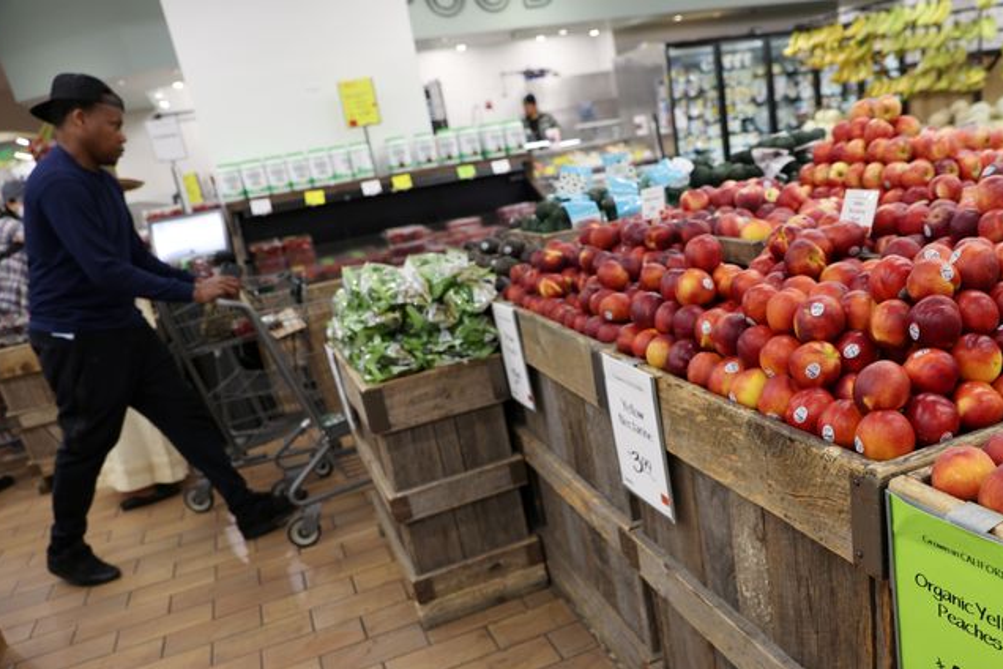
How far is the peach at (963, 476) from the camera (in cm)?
114.3
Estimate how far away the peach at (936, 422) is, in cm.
132.8
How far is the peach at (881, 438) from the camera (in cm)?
128.9
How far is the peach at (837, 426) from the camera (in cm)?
137.0
